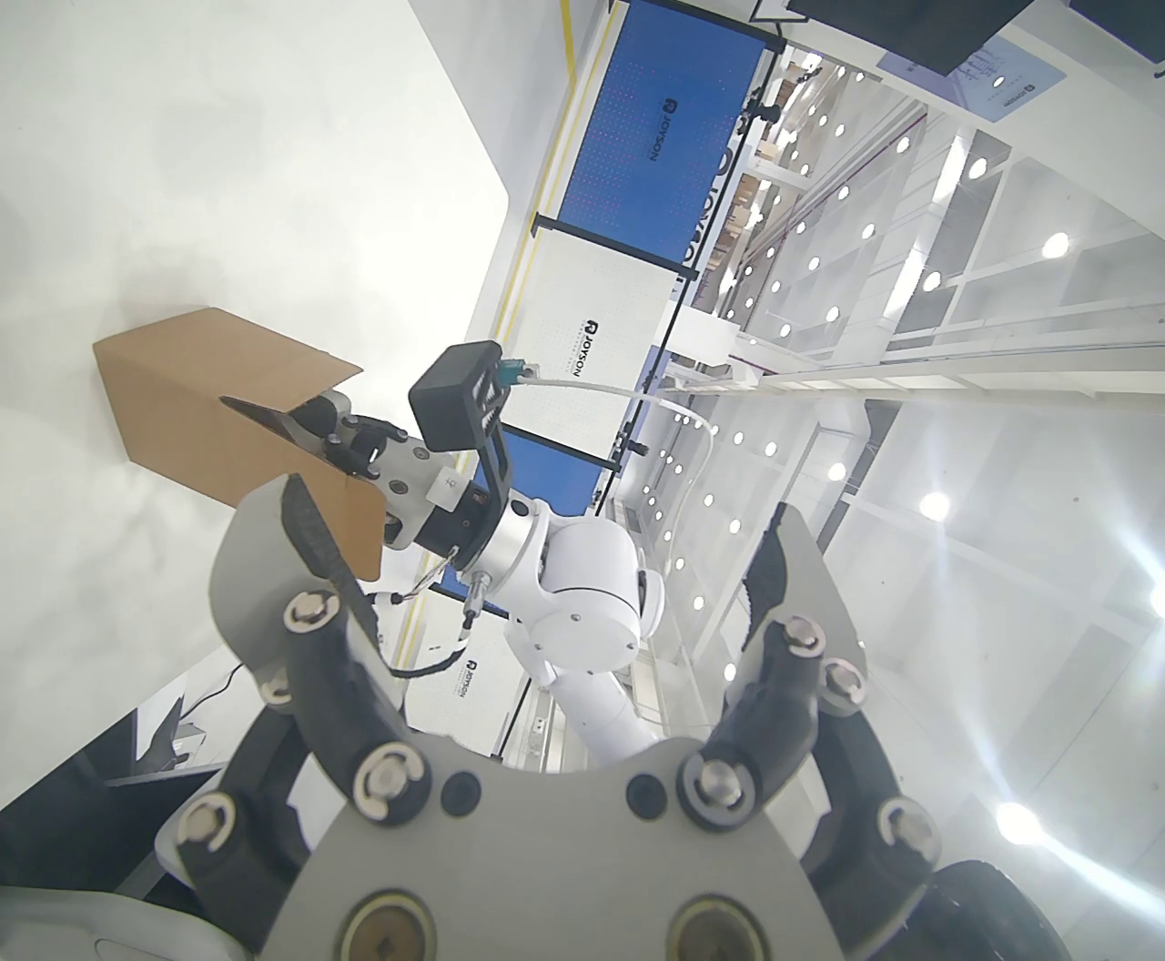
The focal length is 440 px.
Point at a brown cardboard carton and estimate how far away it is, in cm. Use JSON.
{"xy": [167, 375], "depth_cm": 20.8}
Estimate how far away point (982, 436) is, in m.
4.051
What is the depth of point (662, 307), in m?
2.948
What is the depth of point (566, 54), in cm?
226.2
